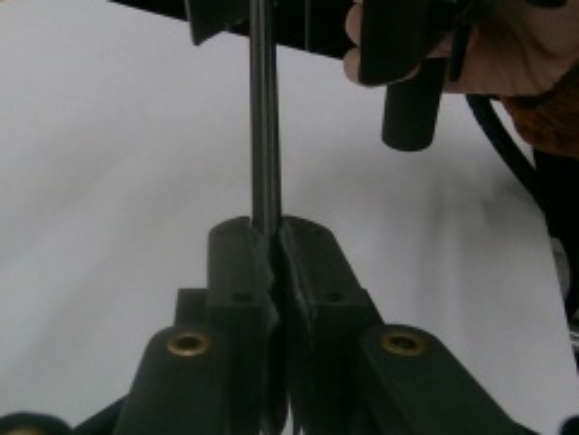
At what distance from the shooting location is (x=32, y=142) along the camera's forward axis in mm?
293

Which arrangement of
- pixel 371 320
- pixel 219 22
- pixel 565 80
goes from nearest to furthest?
pixel 371 320 < pixel 219 22 < pixel 565 80

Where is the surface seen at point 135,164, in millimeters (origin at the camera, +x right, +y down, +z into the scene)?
(-92, -32, 301)

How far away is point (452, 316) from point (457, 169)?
6.02 inches

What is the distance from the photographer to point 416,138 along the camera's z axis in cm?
29.1

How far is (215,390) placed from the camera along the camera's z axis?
0.062 metres

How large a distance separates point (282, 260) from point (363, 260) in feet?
0.586

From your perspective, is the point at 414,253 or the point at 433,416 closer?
the point at 433,416

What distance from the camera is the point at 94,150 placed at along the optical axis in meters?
0.302

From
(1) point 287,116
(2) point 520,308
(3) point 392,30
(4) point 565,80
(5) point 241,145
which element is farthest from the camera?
(1) point 287,116

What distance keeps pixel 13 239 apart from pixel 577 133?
0.991ft

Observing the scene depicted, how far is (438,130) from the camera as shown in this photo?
0.424 meters

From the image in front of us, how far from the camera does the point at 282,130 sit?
37.5 cm

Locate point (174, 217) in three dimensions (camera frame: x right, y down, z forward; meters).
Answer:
(-0.061, 0.000, 0.268)

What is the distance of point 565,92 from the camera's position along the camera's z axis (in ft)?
0.977

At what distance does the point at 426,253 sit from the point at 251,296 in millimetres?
223

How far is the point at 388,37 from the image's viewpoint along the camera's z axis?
11.9cm

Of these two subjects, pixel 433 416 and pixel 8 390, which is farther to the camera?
pixel 8 390

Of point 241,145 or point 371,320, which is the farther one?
point 241,145

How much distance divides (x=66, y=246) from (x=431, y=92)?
196 millimetres

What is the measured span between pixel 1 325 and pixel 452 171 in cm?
30.0

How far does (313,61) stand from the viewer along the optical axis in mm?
503

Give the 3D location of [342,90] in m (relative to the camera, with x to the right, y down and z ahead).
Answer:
(0.043, -0.108, 0.456)
